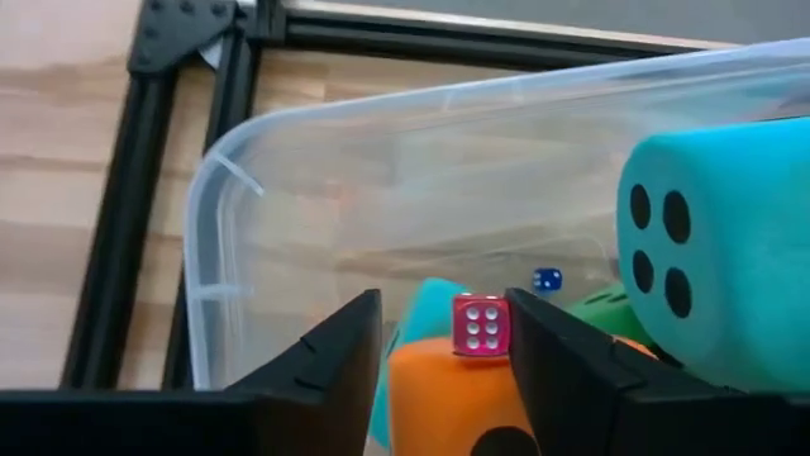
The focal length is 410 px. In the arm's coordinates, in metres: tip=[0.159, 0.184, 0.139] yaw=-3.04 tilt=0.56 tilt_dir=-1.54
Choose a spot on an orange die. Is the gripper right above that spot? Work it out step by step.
Orange die: at (457, 405)
Where the gripper would land: (446, 303)
Gap right in the image ≈ 0.001 m
Gap up in the image ≈ -0.024 m
Image right, in the arm's axes = (cos(yaw), sin(yaw)) = (cos(-3.04), sin(-3.04)) = (-0.995, -0.101)
Image up, in the arm's axes = (-sin(yaw), cos(yaw)) = (0.101, -0.995)
Move = gap right · image right + gap up · image up = 0.001 · (-0.995, -0.101) + (-0.024) · (0.101, -0.995) = (-0.003, 0.024) m
Goal = tip + move = (0.159, 0.184) + (-0.003, 0.024) = (0.156, 0.208) m
Distance to move = √((-0.003)² + 0.024²) = 0.024 m
Lined up (within 0.02 m)? 0.024 ≥ 0.02, so no
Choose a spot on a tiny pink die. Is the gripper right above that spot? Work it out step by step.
Tiny pink die: at (481, 326)
Where the gripper would land: (446, 303)
Gap right in the image ≈ 0.007 m
Gap up in the image ≈ -0.006 m
Image right, in the arm's axes = (cos(yaw), sin(yaw)) = (cos(-3.04), sin(-3.04)) = (-0.995, -0.101)
Image up, in the arm's axes = (-sin(yaw), cos(yaw)) = (0.101, -0.995)
Move = gap right · image right + gap up · image up = 0.007 · (-0.995, -0.101) + (-0.006) · (0.101, -0.995) = (-0.008, 0.005) m
Goal = tip + move = (0.159, 0.184) + (-0.008, 0.005) = (0.151, 0.189) m
Distance to move = √((-0.008)² + 0.005²) = 0.009 m
Lined up (within 0.02 m)? 0.009 < 0.02, so yes
